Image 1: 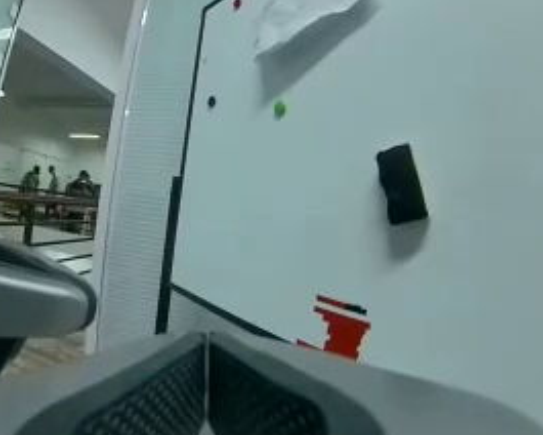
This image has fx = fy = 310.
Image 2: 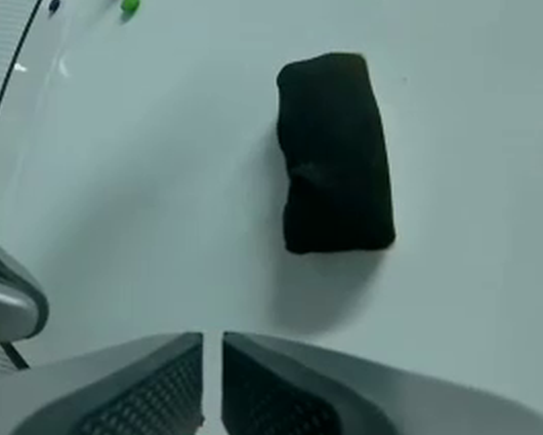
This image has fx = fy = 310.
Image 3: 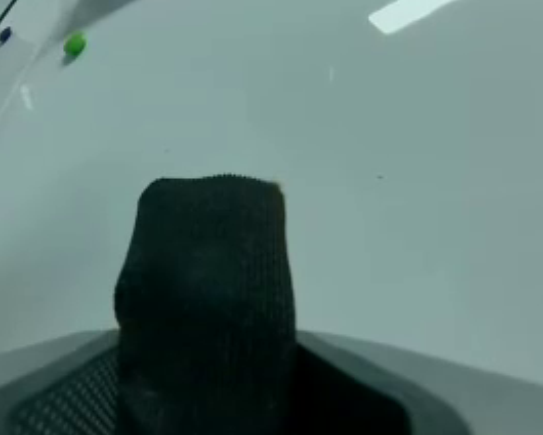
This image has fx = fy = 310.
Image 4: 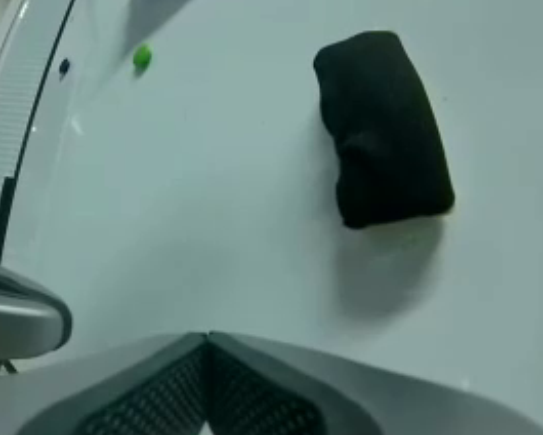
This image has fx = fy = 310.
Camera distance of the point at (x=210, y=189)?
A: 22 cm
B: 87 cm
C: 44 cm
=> A
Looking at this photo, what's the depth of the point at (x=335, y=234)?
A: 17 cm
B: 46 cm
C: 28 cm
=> A
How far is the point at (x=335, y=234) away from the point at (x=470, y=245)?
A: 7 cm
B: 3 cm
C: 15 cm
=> A
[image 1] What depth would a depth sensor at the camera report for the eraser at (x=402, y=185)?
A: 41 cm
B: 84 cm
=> A
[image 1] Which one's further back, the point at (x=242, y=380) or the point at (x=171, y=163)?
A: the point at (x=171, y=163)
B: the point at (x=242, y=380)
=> A
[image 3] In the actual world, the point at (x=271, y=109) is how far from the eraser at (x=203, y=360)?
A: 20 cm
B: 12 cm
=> B
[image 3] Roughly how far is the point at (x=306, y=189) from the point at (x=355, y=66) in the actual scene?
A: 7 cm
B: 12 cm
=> A
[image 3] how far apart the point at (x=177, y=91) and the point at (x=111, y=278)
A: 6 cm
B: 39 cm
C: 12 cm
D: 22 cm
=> C
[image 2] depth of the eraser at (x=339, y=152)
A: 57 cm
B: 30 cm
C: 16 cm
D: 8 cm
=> C
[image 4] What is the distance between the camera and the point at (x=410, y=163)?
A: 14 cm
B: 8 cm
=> A
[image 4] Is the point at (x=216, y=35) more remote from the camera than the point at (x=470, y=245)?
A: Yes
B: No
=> A
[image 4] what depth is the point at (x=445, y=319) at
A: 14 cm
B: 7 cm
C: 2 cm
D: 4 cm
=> A
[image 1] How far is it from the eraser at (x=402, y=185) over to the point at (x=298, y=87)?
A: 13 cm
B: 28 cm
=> B
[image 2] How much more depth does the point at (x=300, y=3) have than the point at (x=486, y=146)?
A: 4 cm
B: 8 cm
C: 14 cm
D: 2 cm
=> A
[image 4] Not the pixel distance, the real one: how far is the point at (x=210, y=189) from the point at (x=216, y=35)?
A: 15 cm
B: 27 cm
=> A
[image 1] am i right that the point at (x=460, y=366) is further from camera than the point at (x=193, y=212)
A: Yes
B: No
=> B
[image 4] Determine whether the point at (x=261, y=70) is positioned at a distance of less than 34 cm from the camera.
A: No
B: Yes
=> B
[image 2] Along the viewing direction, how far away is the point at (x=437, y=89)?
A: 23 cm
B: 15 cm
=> B
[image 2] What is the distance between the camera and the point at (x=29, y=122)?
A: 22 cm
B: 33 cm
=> B
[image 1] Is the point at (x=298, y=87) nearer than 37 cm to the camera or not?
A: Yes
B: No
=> B
